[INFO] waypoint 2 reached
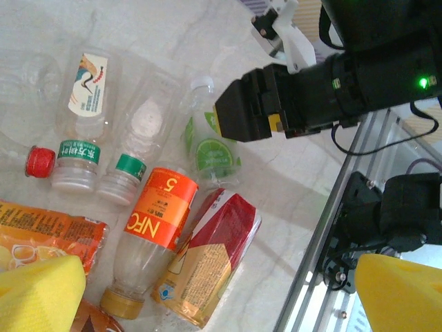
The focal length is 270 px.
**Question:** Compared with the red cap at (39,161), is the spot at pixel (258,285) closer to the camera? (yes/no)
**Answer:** No

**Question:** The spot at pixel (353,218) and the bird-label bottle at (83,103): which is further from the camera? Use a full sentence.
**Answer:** Between the spot at pixel (353,218) and the bird-label bottle at (83,103), the greater distance from the camera belongs to the spot at pixel (353,218).

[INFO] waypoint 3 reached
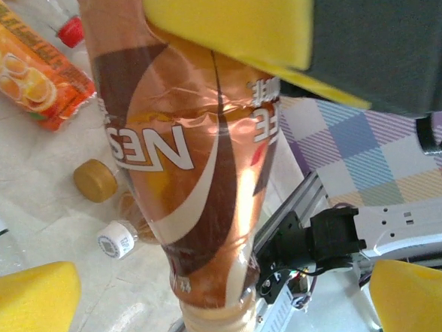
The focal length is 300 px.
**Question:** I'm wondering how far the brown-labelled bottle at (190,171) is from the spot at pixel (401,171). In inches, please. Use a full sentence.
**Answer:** Between the spot at pixel (401,171) and the brown-labelled bottle at (190,171), the distance is 28.5 inches.

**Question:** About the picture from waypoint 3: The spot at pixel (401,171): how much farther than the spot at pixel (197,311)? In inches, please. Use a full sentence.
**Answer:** From the camera, the spot at pixel (401,171) is more distant than the spot at pixel (197,311) by 21.9 inches.

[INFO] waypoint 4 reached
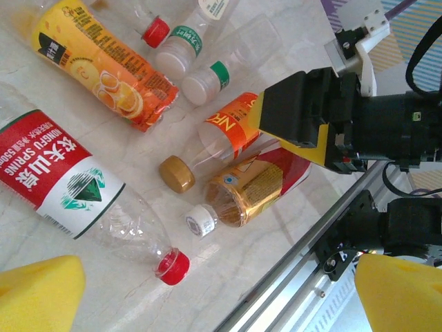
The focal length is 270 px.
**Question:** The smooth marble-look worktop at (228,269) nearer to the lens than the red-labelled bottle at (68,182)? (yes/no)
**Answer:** No

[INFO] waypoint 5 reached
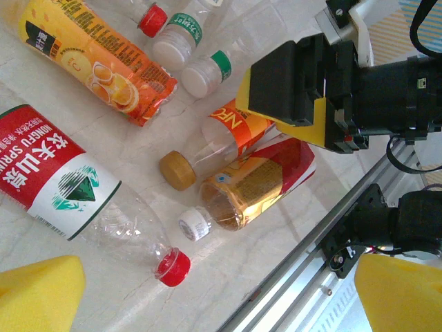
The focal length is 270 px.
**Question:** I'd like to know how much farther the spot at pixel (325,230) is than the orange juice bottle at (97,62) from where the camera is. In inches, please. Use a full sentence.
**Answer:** How much farther the spot at pixel (325,230) is than the orange juice bottle at (97,62) from the camera: 7.8 inches.

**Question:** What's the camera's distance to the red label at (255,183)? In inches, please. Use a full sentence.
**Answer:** In camera coordinates, the red label at (255,183) has a depth of 11.1 inches.

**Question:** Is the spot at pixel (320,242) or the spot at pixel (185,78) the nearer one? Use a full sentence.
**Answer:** Looking at the spot at pixel (320,242) and the spot at pixel (185,78), what sits nearer the lens is the spot at pixel (185,78).

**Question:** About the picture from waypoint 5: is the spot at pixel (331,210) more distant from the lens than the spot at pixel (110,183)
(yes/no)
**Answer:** Yes

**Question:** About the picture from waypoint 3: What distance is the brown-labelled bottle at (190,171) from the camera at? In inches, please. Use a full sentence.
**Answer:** The picture puts the brown-labelled bottle at (190,171) at a depth of 3.3 inches.

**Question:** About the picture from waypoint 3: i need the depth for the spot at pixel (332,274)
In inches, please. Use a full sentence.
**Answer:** From the lens, the spot at pixel (332,274) is about 25.5 inches away.

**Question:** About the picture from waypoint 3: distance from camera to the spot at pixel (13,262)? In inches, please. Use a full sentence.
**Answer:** From the lens, the spot at pixel (13,262) is about 9.2 inches away.

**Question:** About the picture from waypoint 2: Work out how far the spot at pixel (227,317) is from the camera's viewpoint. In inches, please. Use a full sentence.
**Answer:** Seen from the camera, the spot at pixel (227,317) lies at a depth of 12.8 inches.

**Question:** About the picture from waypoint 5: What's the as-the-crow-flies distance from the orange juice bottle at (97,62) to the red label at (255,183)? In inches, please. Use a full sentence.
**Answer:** Measured in 3D, the distance from the orange juice bottle at (97,62) to the red label at (255,183) is 7.3 inches.

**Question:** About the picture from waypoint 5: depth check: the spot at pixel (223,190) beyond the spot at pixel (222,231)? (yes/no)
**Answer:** No

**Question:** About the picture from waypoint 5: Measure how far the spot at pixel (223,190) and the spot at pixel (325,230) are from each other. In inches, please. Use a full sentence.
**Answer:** Measured point to point, the spot at pixel (223,190) and the spot at pixel (325,230) are 9.3 inches apart.

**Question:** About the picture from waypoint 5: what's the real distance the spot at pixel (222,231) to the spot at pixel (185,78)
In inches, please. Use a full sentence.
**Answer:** The spot at pixel (222,231) and the spot at pixel (185,78) are 7.2 inches apart.

